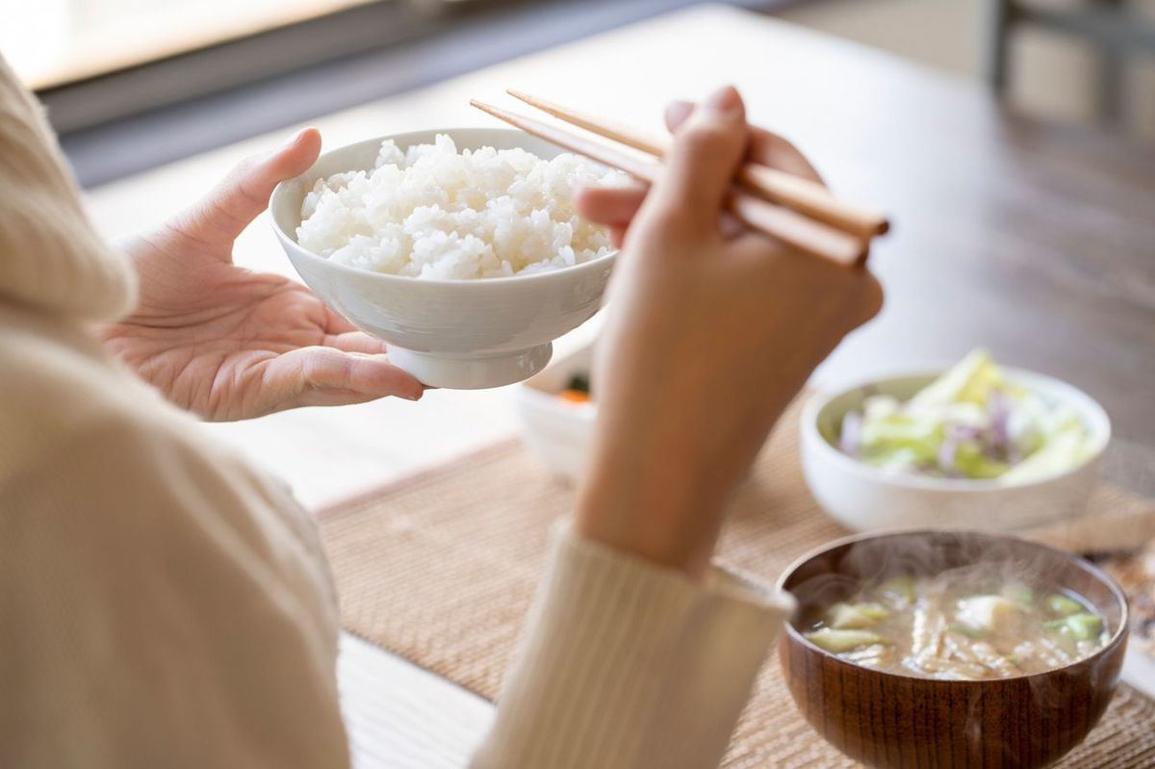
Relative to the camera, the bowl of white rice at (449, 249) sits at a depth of 73 centimetres.
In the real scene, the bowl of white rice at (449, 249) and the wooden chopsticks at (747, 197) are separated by 13 centimetres, point to point.
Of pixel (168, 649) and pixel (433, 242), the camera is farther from pixel (433, 242).
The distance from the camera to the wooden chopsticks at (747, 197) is 64 centimetres.
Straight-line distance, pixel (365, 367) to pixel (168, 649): 23 centimetres.
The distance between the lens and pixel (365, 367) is 79 centimetres.
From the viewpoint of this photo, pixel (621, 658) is 63 centimetres away.
